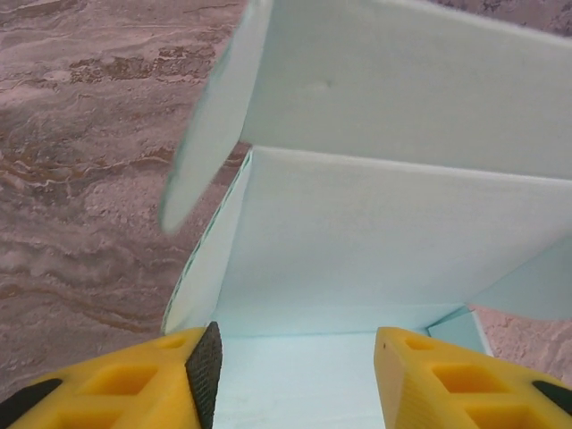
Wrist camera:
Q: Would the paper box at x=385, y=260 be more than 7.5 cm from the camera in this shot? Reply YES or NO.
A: YES
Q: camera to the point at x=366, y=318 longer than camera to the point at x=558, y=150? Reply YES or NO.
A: YES
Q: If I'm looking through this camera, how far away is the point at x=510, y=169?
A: About 10.6 cm.
